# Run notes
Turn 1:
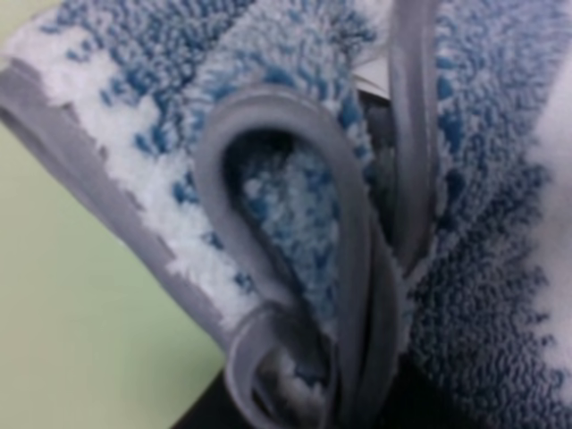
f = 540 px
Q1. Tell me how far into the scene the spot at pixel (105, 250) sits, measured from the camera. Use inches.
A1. Approx. 7 inches

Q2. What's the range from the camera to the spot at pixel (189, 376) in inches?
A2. Approx. 8 inches

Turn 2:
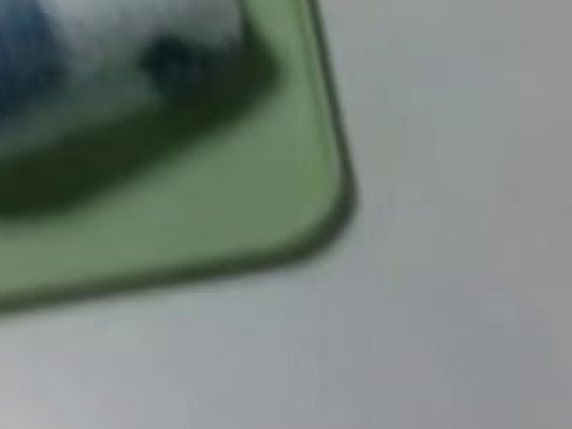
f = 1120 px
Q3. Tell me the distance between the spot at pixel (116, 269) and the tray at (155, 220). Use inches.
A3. Approx. 1 inch

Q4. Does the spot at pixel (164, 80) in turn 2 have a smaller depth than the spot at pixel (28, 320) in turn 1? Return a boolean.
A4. False

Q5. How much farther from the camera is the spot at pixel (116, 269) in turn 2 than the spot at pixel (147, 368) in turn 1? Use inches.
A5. 9 inches

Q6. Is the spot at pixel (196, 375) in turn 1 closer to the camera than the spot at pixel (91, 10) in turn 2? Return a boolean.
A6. True

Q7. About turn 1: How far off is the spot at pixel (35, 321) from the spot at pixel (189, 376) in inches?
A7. Approx. 2 inches

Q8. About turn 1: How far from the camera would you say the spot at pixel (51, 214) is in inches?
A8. Approx. 7 inches

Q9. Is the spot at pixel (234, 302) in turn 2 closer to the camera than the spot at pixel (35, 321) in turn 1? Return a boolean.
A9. False

